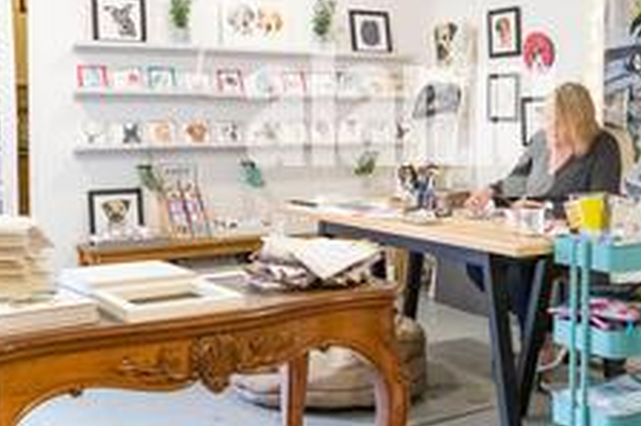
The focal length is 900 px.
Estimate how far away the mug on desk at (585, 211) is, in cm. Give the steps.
Edges: (566, 213), (610, 213)
True span ≈ 14.4 cm
Apparent span = 610 - 566 = 44 px
Depth = focal length × true span / apparent span = 900 × 14.4 / 44 = 294.5 cm
